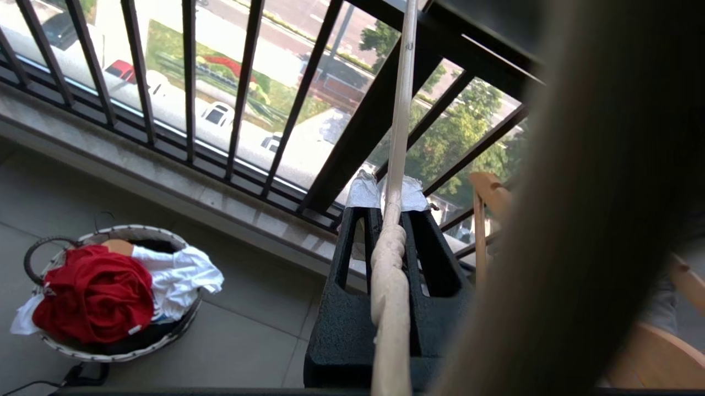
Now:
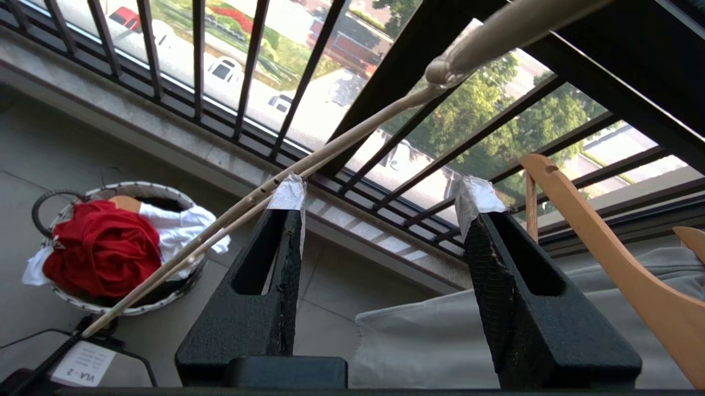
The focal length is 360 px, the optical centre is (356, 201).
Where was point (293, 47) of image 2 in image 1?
[284, 90]
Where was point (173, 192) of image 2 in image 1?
[165, 234]
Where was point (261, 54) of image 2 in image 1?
[253, 97]
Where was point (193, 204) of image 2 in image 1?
[185, 245]
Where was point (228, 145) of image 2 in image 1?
[221, 185]
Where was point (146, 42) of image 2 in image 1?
[140, 91]
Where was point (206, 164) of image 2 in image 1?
[199, 205]
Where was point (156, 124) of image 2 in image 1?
[149, 168]
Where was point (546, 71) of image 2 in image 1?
[518, 102]
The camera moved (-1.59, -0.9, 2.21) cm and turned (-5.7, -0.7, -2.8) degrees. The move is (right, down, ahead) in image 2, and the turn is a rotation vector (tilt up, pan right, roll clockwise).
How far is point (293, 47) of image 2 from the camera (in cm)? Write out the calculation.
In image 1: (284, 90)
Lens distortion: small
Without the rotation = (284, 90) rotated by (5.7, 0.7, 2.8) degrees = (293, 46)
Disparity in y = 46 − 47 = -1 px, too small to triangulate
Depth by eye ≈ 79.7 cm
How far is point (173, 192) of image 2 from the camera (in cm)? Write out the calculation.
In image 1: (165, 234)
Lens distortion: small
Without the rotation = (165, 234) rotated by (5.7, 0.7, 2.8) degrees = (171, 189)
Disparity in y = 189 − 192 = -3 px, too small to triangulate
Depth by eye ≈ 102.0 cm
